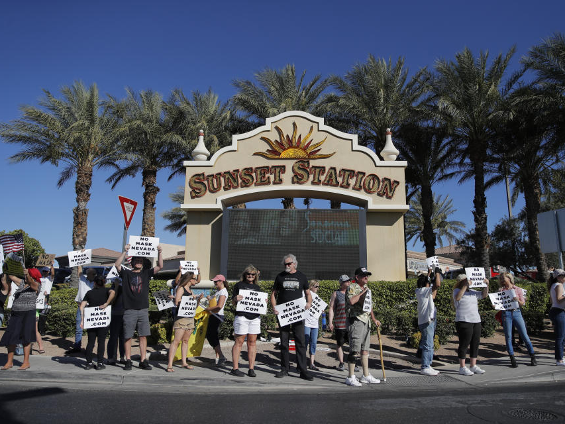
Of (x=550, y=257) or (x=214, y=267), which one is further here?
(x=550, y=257)

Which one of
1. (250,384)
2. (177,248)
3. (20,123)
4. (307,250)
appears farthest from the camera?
(177,248)

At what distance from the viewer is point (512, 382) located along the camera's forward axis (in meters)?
6.63

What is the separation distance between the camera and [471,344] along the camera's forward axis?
7.27 meters

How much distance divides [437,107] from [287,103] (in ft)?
23.1

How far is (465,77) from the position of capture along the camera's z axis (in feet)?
59.5

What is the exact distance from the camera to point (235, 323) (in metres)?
6.82

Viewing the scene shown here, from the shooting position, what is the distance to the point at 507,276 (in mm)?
7786

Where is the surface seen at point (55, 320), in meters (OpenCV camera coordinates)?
(-5.65, 2.72, 10.83)

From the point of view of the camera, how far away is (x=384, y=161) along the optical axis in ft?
50.2

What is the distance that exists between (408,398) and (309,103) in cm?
1840

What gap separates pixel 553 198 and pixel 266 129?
2654cm

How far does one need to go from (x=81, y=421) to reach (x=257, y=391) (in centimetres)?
241

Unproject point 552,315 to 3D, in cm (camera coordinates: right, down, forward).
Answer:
(501, 193, 778)

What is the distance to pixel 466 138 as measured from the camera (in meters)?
19.5

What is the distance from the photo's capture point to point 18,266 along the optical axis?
7.45m

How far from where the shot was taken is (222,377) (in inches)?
261

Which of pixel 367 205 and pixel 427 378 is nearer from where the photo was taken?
pixel 427 378

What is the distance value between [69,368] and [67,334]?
4.16 m

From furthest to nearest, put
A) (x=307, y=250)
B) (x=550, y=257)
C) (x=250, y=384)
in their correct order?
(x=550, y=257), (x=307, y=250), (x=250, y=384)

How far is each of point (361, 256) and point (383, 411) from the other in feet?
28.2

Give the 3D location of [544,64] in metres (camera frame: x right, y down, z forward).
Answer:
(9.95, -5.59, 15.87)

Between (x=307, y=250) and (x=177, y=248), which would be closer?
(x=307, y=250)
